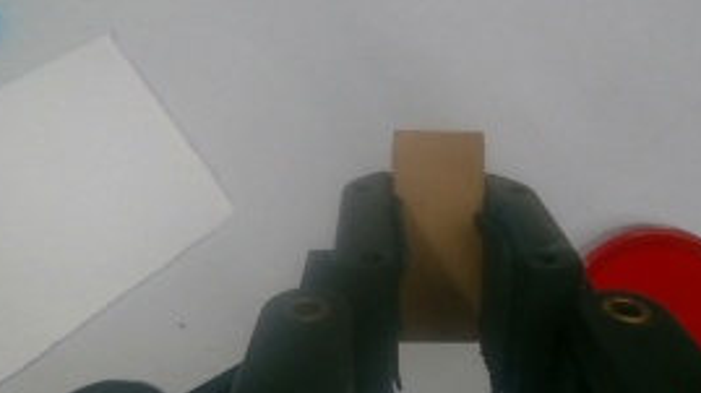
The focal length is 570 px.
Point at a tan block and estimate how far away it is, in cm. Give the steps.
Pixel: (436, 217)
Endpoints: (439, 131), (439, 339)
Size in the image = 339 − 131 = 208 px
True size ≈ 3.7 cm
Depth = focal length × true size ÷ size in the image = 570 × 3.7 ÷ 208 = 10.1 cm
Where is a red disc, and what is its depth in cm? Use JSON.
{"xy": [686, 295], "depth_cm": 20.0}
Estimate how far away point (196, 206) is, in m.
0.21
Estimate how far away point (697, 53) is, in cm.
25.3
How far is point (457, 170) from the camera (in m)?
0.10
